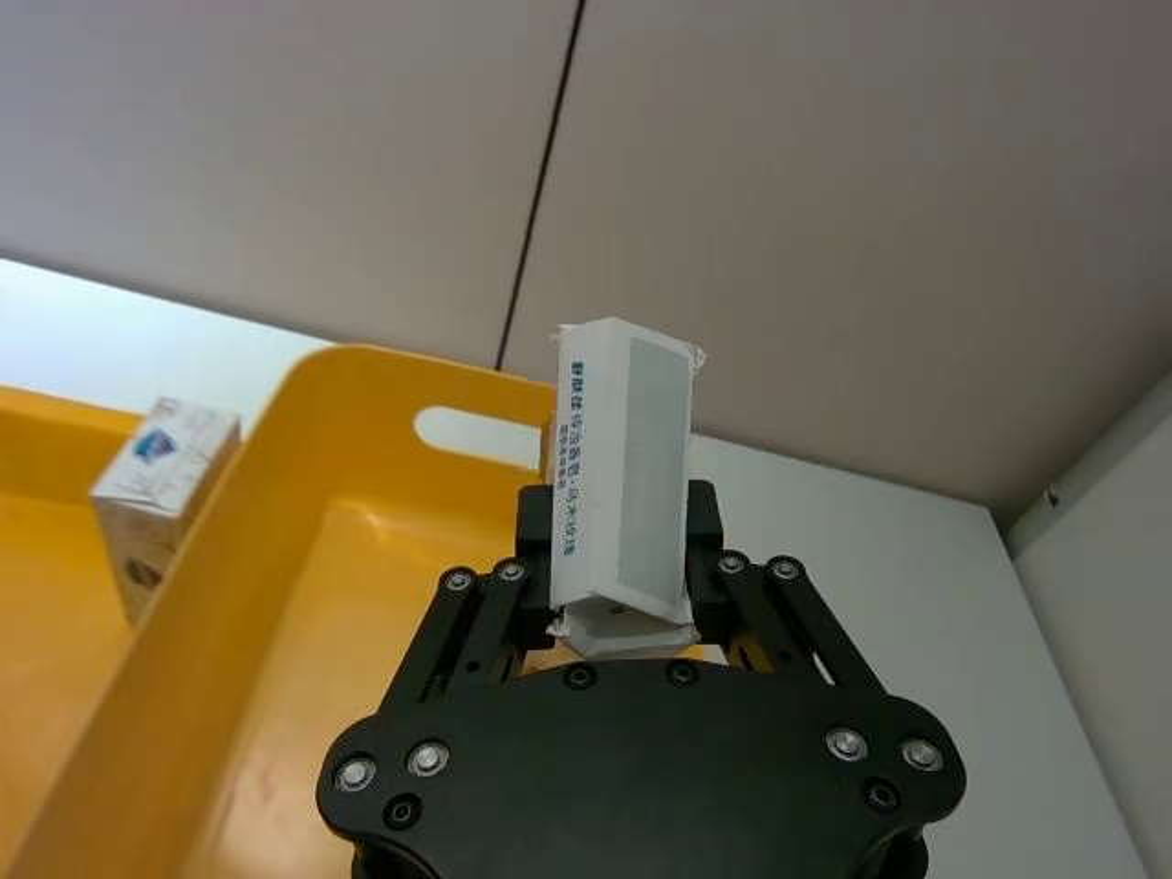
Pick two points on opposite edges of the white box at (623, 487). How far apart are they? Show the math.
Real span ≈ 2.9 cm
Endpoints: (554, 485), (688, 489)
Apparent span = √((688 - 554)² + (489 - 485)²) = 134 px
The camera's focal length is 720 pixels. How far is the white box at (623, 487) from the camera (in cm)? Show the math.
Distance = focal length · real span / apparent span = 720 · 2.9 / 134 = 15.6 cm
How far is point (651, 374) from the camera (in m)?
0.16
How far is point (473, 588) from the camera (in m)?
0.15
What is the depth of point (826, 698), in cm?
11.5
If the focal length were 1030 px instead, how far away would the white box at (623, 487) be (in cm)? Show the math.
Distance = focal length · real span / apparent span = 1030 · 2.9 / 134 = 22.3 cm
